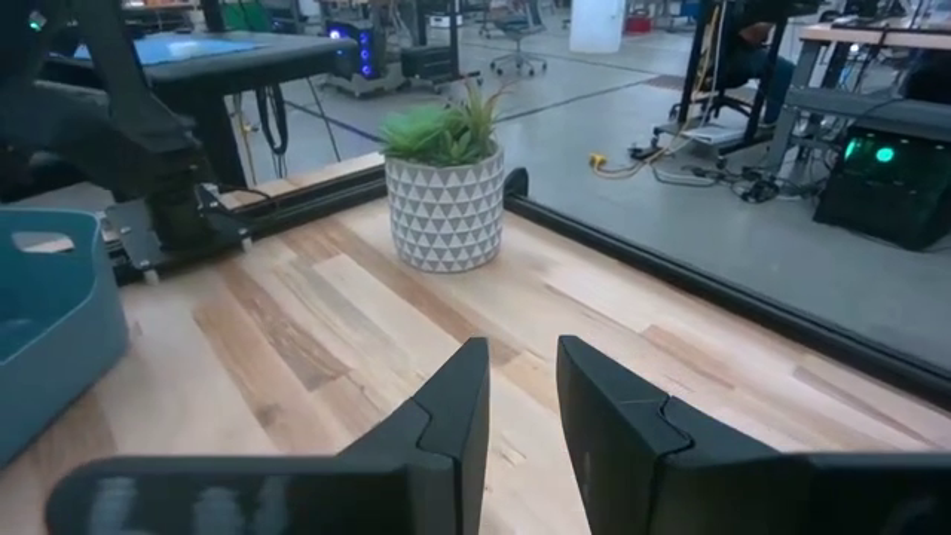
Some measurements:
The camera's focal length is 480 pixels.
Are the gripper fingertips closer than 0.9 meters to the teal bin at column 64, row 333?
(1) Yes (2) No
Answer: (1) Yes
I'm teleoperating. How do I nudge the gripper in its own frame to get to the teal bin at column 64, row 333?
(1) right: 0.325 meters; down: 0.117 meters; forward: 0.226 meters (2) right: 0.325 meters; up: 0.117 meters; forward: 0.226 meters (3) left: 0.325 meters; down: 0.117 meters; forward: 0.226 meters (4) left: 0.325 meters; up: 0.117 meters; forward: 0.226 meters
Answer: (3) left: 0.325 meters; down: 0.117 meters; forward: 0.226 meters
